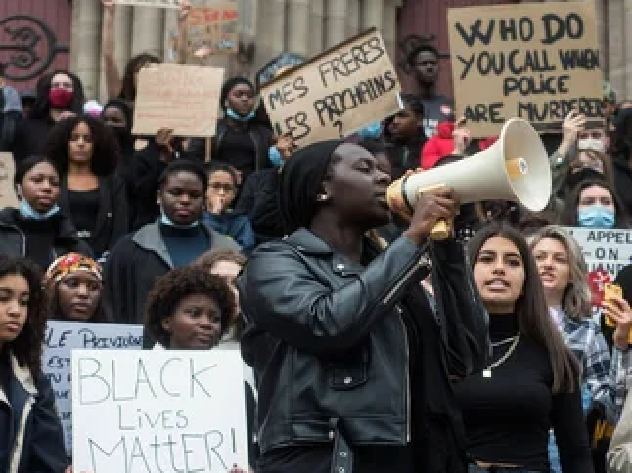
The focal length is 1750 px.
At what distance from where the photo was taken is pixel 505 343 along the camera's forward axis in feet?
18.5

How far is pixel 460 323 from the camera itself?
14.2ft

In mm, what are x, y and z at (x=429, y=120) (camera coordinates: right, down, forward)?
(847, -869, 13038)

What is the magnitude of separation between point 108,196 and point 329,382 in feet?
18.8

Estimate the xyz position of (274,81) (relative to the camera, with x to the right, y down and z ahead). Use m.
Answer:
(-0.24, -0.91, 10.30)

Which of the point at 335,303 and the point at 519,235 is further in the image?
the point at 519,235

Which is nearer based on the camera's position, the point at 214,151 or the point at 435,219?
the point at 435,219

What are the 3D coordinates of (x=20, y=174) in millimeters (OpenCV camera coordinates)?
(-1501, -312, 8996)

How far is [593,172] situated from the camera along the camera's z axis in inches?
378

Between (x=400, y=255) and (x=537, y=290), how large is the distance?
1.76m

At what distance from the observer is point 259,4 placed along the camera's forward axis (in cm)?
1507

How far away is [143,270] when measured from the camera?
26.6 ft

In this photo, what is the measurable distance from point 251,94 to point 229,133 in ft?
0.98

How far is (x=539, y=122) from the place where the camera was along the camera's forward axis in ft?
33.1

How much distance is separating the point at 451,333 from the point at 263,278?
0.51m

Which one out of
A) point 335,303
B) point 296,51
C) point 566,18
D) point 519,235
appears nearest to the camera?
point 335,303

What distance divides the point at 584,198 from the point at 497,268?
3506mm

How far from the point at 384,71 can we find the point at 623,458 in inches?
168

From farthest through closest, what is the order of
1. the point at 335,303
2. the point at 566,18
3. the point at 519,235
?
1. the point at 566,18
2. the point at 519,235
3. the point at 335,303

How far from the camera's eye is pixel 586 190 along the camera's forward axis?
9196mm

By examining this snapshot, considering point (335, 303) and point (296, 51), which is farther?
point (296, 51)

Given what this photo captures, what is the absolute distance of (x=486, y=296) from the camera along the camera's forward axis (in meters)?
5.69

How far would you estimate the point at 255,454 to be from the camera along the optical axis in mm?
6395
